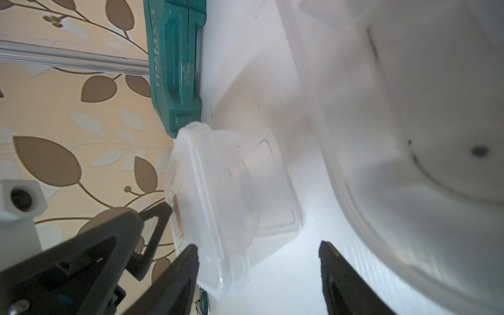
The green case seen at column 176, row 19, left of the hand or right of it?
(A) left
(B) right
A
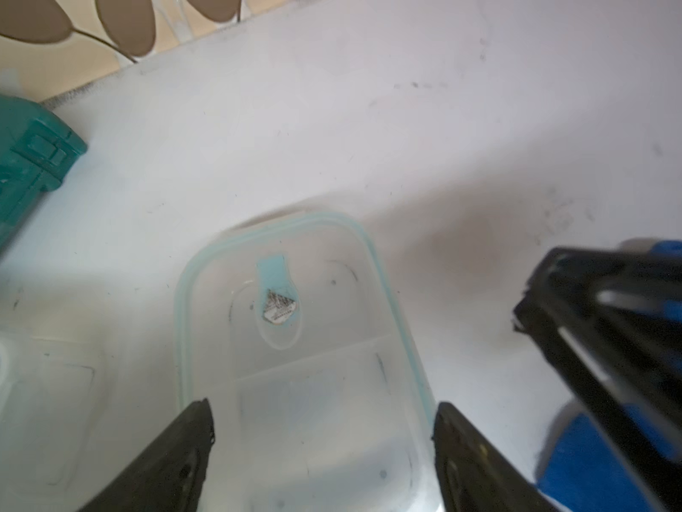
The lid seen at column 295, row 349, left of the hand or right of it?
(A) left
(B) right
A
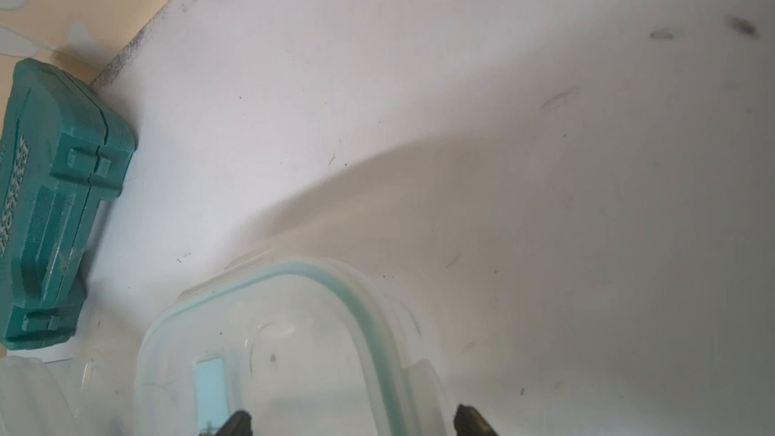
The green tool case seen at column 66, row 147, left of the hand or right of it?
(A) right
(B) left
B
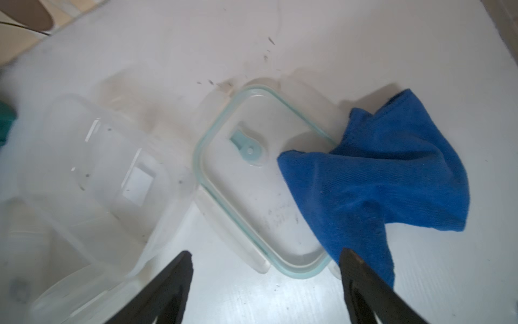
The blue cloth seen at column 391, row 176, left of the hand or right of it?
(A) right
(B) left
A
